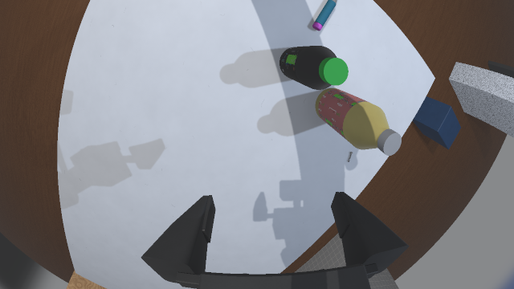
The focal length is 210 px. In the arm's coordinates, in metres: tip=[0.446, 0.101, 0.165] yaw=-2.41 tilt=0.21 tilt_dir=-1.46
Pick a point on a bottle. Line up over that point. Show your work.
Bottle: pixel (313, 67)
Going straight down, the gripper lands at: (248, 110)
Gap right in the image: about 0.066 m
Gap up in the image: about 0.083 m
Image right, in the arm's axes = (cos(yaw), sin(yaw)) = (cos(-2.41), sin(-2.41)) = (-0.744, -0.668)
Image up, in the arm's axes = (-sin(yaw), cos(yaw)) = (0.668, -0.744)
Move = gap right * image right + gap up * image up = 0.066 * (-0.744, -0.668) + 0.083 * (0.668, -0.744) = (0.006, -0.106) m
New position = tip + move = (0.446, 0.101) + (0.006, -0.106) = (0.452, -0.005) m
Length of the move = sqrt(0.006^2 + (-0.106)^2) = 0.106 m
Lined up to begin with (within 0.02 m)? 0.106 >= 0.02, so no
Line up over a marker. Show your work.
Marker: pixel (324, 14)
Going straight down, the gripper lands at: (248, 110)
Gap right in the image: about 0.131 m
Gap up in the image: about 0.169 m
Image right, in the arm's axes = (cos(yaw), sin(yaw)) = (cos(-2.41), sin(-2.41)) = (-0.744, -0.668)
Image up, in the arm's axes = (-sin(yaw), cos(yaw)) = (0.668, -0.744)
Move = gap right * image right + gap up * image up = 0.131 * (-0.744, -0.668) + 0.169 * (0.668, -0.744) = (0.015, -0.213) m
New position = tip + move = (0.446, 0.101) + (0.015, -0.213) = (0.461, -0.112) m
Length of the move = sqrt(0.015^2 + (-0.213)^2) = 0.214 m
Lined up to begin with (within 0.02 m)? 0.214 >= 0.02, so no
